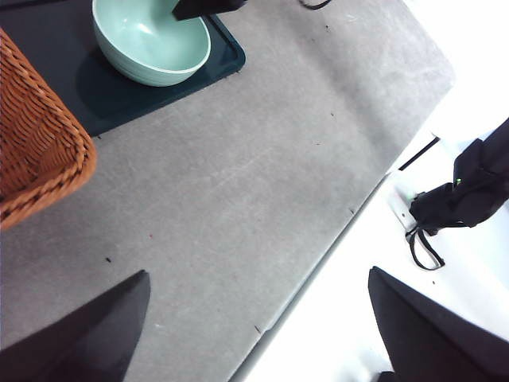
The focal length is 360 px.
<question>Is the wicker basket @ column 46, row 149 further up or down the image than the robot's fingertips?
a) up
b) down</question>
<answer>a</answer>
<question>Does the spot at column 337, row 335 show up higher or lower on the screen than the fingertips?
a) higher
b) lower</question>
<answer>b</answer>
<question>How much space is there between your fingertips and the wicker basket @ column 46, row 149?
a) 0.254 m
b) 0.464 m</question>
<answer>a</answer>
